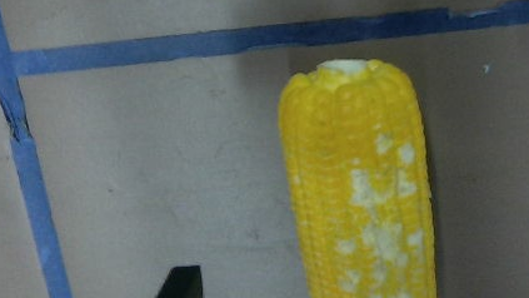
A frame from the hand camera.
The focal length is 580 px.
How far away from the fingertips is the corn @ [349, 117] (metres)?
0.051
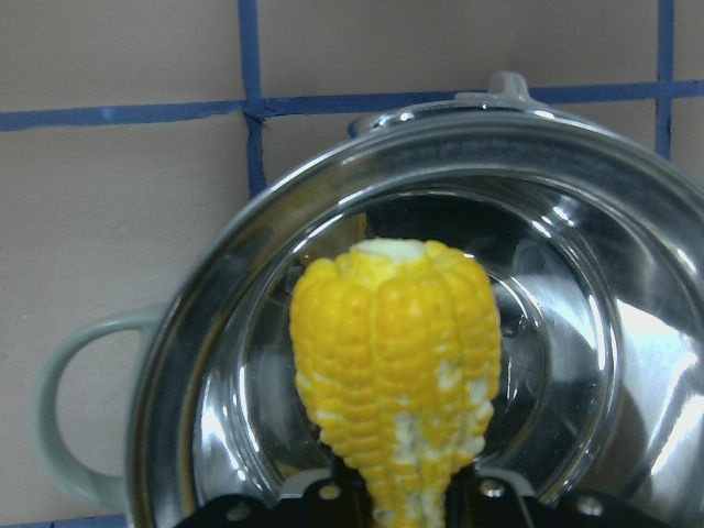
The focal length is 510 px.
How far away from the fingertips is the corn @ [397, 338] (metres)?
0.069
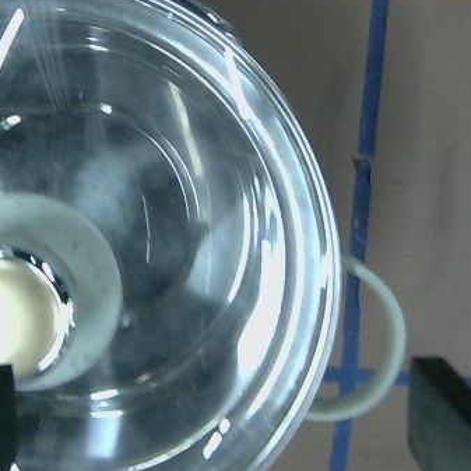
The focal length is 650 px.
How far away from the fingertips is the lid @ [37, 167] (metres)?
0.214
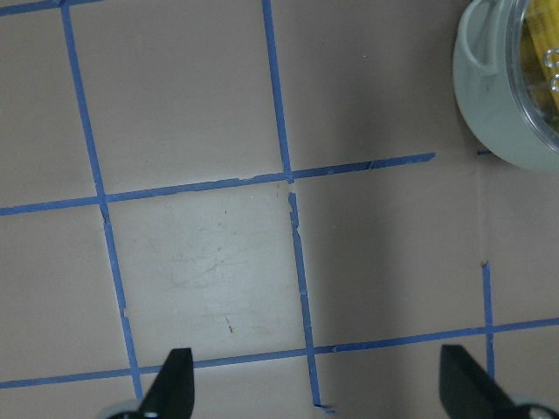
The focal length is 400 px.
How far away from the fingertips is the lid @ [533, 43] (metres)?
0.423
